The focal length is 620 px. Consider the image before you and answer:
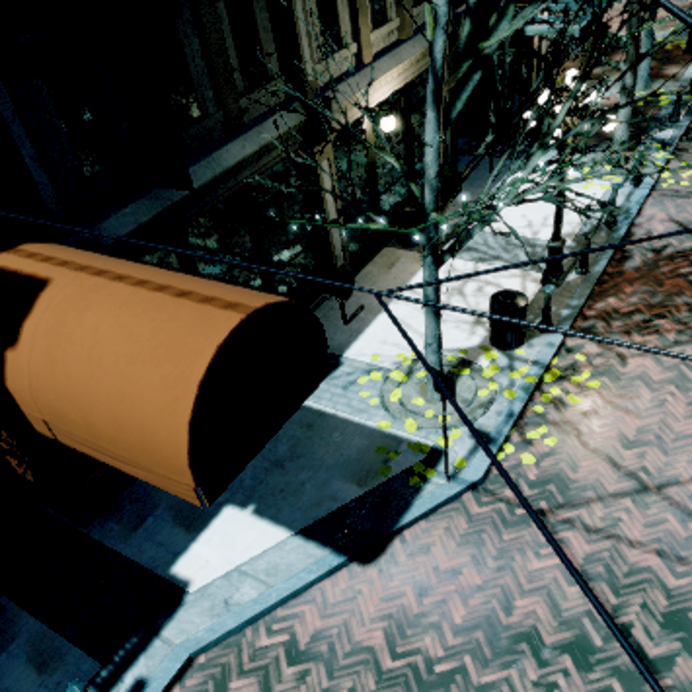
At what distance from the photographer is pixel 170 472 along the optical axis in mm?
4988

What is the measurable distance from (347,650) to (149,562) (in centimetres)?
308

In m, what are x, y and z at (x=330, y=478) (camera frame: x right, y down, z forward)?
(-0.24, 2.00, 9.04)

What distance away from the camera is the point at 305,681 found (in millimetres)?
6772

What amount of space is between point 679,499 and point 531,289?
5223mm

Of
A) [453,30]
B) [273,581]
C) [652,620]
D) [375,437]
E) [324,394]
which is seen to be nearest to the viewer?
[652,620]

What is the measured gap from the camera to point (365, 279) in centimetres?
1337

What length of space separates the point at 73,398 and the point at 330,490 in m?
4.40

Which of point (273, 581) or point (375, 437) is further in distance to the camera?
point (375, 437)

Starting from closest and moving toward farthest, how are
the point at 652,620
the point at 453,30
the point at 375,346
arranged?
the point at 652,620 → the point at 375,346 → the point at 453,30

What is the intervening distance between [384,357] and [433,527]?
3694 mm

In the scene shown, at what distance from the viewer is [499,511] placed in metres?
8.31

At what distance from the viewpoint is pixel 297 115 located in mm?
10788

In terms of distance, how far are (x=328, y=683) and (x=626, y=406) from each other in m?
6.07

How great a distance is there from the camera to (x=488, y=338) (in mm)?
11178

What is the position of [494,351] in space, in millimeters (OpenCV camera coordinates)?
(2532, 170, 10777)

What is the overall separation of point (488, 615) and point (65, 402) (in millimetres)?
5251

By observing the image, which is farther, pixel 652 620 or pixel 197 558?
pixel 197 558

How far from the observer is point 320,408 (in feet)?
33.9

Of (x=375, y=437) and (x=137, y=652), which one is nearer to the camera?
(x=137, y=652)

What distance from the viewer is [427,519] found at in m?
8.37

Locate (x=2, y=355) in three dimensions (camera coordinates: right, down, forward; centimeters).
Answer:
(-320, 13, 584)

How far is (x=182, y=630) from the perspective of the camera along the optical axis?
7359 millimetres
